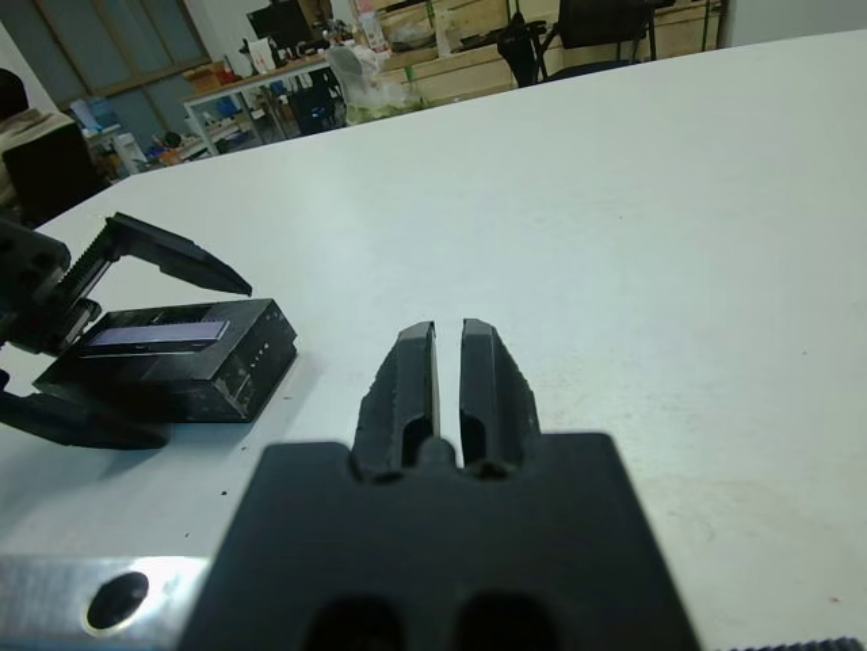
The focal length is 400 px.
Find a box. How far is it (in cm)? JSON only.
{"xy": [203, 373], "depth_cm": 16.7}
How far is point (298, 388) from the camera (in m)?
0.194
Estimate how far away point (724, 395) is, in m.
0.139
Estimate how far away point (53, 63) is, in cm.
329.9
